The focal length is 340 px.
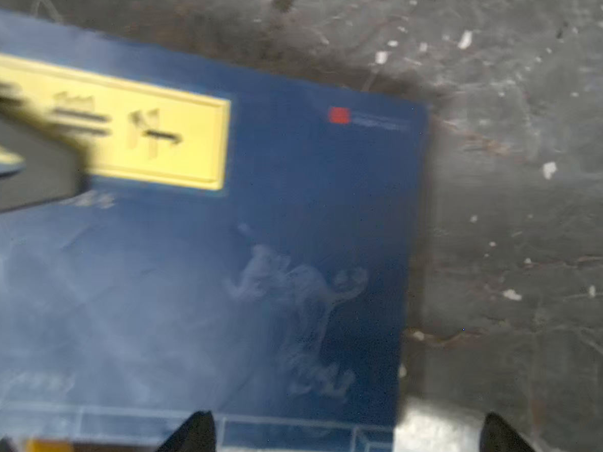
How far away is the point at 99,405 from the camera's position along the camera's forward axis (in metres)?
0.131

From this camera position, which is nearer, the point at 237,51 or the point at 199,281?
the point at 199,281

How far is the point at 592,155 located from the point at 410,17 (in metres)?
0.094

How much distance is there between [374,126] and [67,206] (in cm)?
11.4

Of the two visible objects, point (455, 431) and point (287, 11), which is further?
point (287, 11)

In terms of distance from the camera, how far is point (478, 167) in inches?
5.27

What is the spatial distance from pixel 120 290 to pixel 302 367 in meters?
0.071

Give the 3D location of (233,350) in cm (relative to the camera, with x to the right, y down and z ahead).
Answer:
(-2.4, 4.3, 13.0)

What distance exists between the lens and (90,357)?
0.434 ft

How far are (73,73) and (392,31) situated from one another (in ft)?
0.417

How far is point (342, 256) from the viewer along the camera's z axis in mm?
130

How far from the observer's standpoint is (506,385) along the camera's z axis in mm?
123

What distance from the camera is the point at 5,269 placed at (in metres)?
0.133

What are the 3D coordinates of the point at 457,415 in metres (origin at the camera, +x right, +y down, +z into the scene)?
(0.064, 0.072, 0.131)

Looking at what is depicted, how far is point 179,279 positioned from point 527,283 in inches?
5.21

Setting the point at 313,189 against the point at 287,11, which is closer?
the point at 313,189

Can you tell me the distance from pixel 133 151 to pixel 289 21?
0.102 m

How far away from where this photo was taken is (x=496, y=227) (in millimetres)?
129

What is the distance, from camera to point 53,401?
0.132m

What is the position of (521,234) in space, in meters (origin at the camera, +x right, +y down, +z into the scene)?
(0.087, 0.003, 0.125)

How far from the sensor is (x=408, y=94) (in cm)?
14.9
